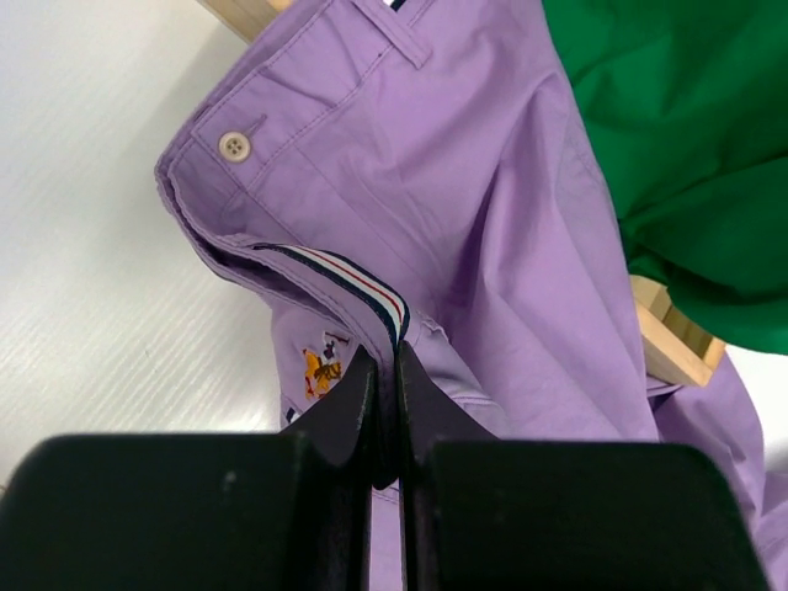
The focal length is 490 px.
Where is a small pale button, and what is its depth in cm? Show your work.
Pixel: (234, 144)
Edges: (219, 147), (250, 147)
Apparent size = 250 - 219 = 31 px
Actual size ~ 1.5 cm
Depth = focal length * actual size / apparent size = 490 * 1.5 / 31 = 23.7 cm
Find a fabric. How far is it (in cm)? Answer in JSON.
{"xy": [680, 83], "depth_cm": 27.6}
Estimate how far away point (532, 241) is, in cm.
24.1
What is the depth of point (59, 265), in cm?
24.1
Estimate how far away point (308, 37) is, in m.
0.228
